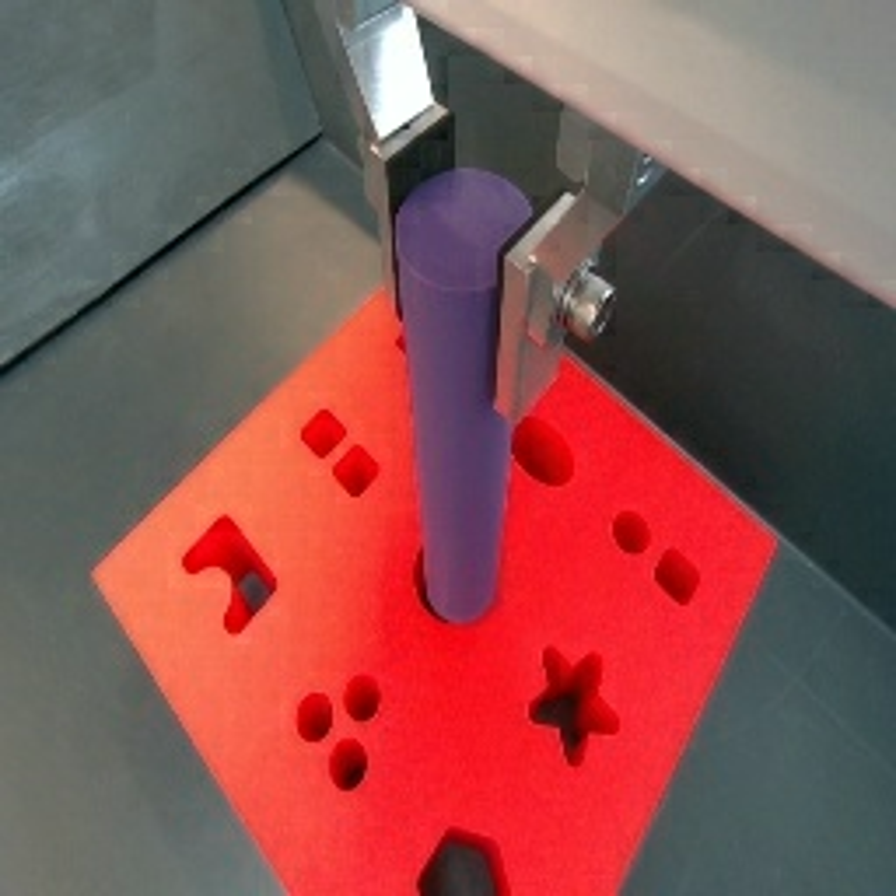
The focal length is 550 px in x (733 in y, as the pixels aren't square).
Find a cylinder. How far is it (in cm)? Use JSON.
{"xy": [453, 232], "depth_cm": 12.3}
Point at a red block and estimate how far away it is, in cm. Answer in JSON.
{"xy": [274, 603], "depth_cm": 24.2}
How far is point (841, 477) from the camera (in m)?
0.280
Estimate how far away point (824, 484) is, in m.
0.289
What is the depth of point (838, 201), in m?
0.061
